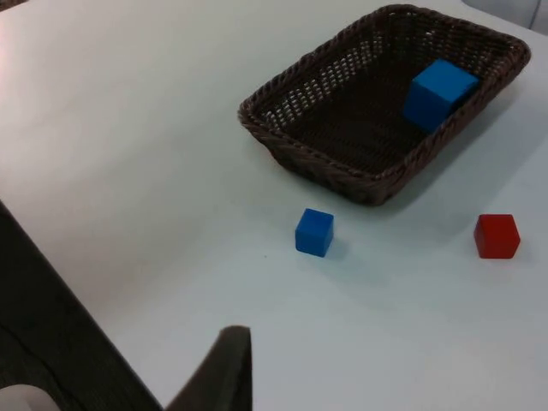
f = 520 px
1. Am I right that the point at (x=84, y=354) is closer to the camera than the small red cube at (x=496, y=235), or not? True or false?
False
